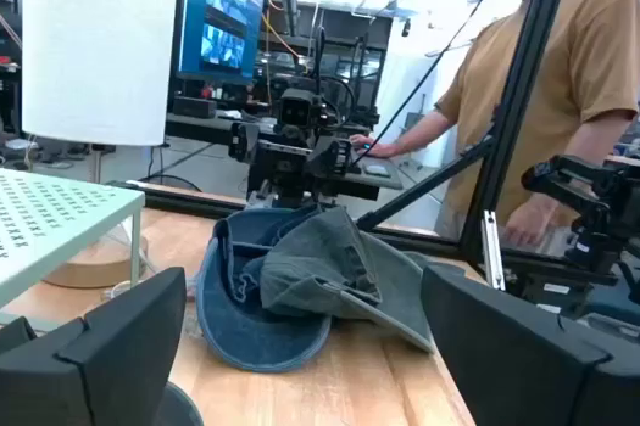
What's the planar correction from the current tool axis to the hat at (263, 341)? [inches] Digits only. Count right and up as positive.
-0.5, -8.1

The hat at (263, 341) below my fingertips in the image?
yes

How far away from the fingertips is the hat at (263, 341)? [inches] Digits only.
12.3

